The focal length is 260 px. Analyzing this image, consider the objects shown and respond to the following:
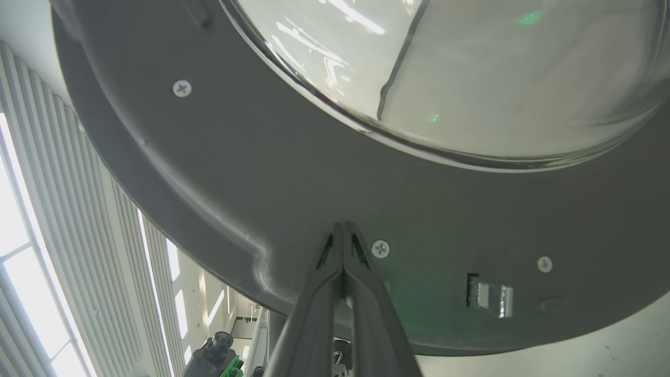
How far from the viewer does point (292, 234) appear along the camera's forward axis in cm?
11.8

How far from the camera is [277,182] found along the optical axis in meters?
0.12

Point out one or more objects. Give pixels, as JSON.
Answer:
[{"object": "metal latch", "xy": [489, 299]}, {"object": "screw", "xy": [380, 248]}]
